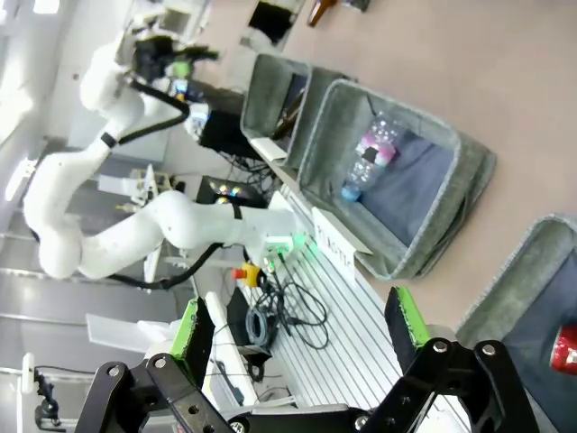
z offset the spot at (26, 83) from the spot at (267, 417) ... 262.6 cm
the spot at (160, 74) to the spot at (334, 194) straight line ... 42.4 cm
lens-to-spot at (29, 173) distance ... 329.4 cm
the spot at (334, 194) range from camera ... 62.3 cm
